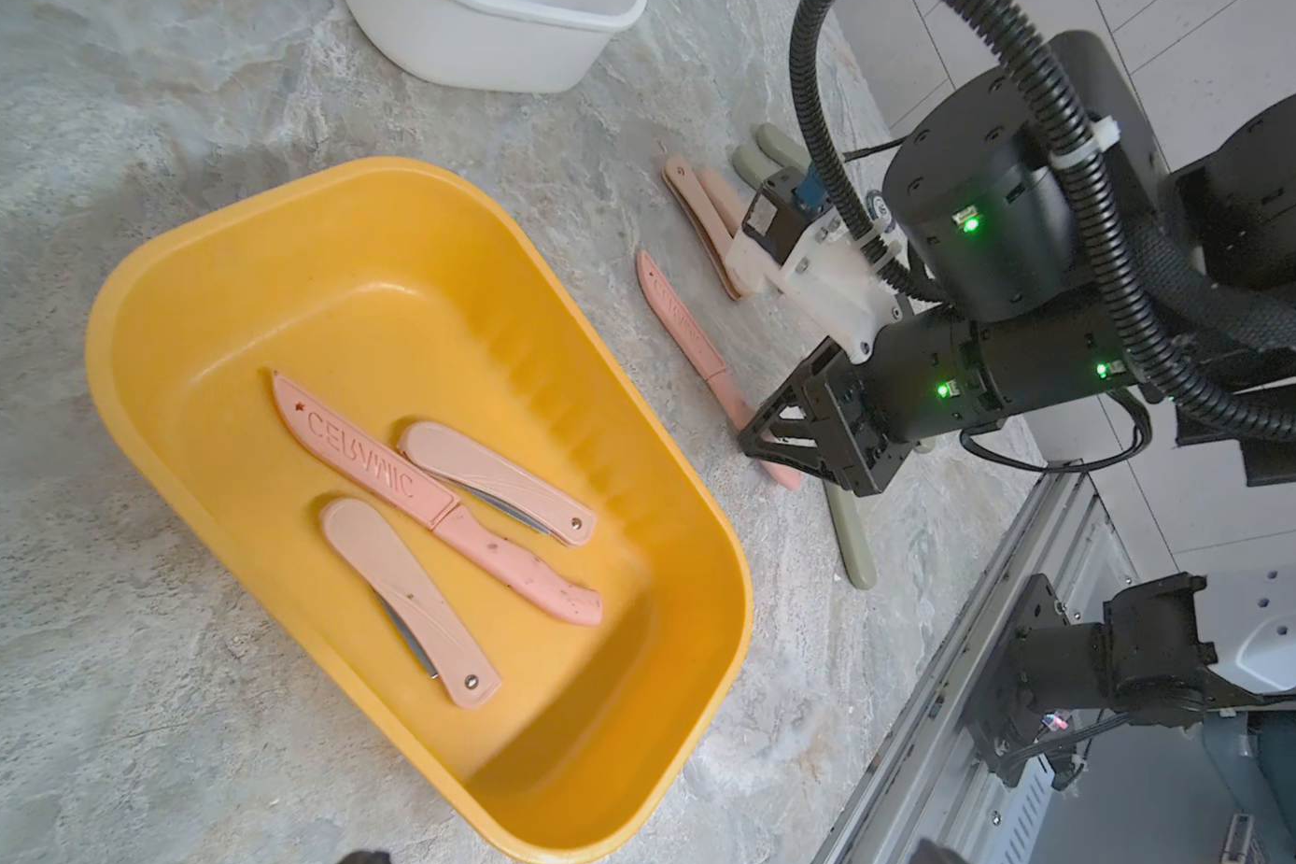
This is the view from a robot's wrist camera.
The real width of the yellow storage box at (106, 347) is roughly 16.1 centimetres.
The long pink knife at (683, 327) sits 39.1 centimetres from the camera.
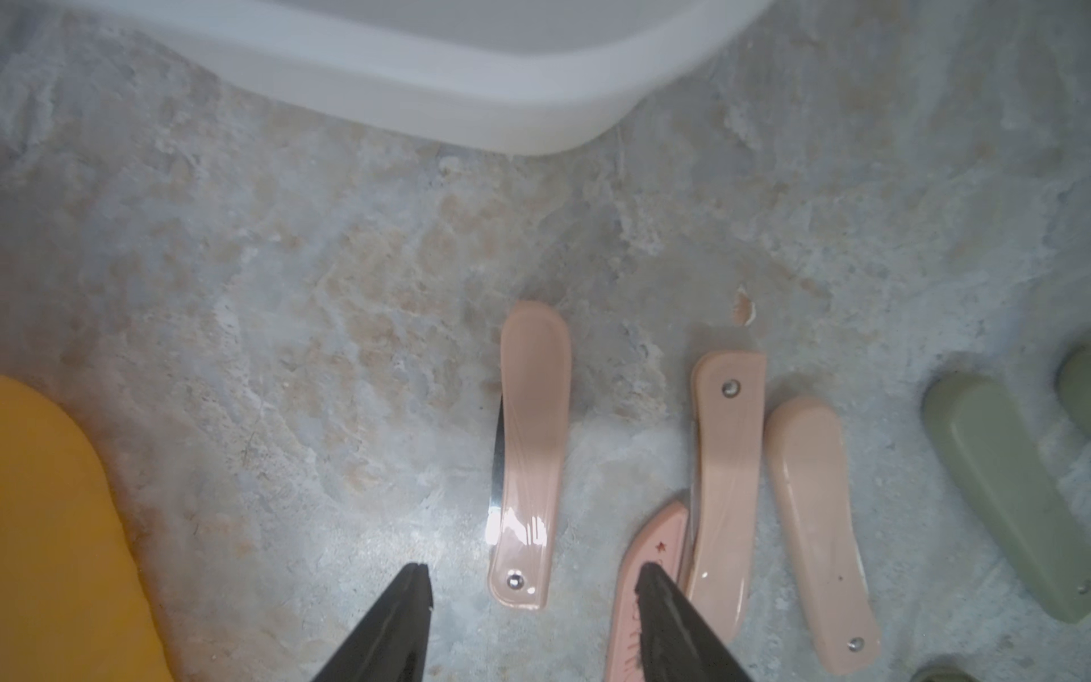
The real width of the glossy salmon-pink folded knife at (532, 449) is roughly 2.3 centimetres.
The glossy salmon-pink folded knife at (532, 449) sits 12.8 centimetres from the camera.
